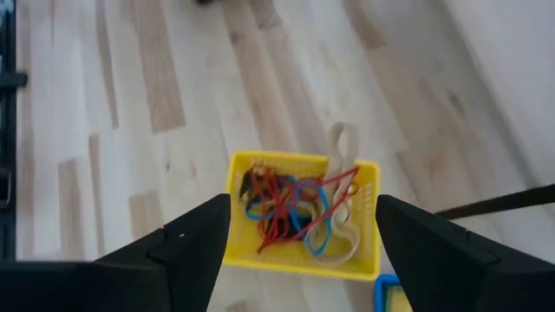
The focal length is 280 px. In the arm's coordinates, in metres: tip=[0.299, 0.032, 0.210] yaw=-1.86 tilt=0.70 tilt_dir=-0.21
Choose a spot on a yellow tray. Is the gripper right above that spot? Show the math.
Yellow tray: pixel (286, 256)
Going straight down, the gripper lands at: (300, 236)
Gap right in the image ≈ -0.016 m
Gap up in the image ≈ -0.019 m
Image right, in the arm's axes = (cos(yaw), sin(yaw)) = (cos(-1.86), sin(-1.86)) = (-0.285, -0.958)
Image up, in the arm's axes = (-sin(yaw), cos(yaw)) = (0.958, -0.285)
Move = gap right × image right + gap up × image up = -0.016 × (-0.285, -0.958) + (-0.019) × (0.958, -0.285) = (-0.014, 0.021) m
New position = tip + move = (0.299, 0.032) + (-0.014, 0.021) = (0.285, 0.053) m
Distance to move = √((-0.014)² + 0.021²) = 0.025 m
Lined up (within 0.02 m)? 0.025 ≥ 0.02, so no
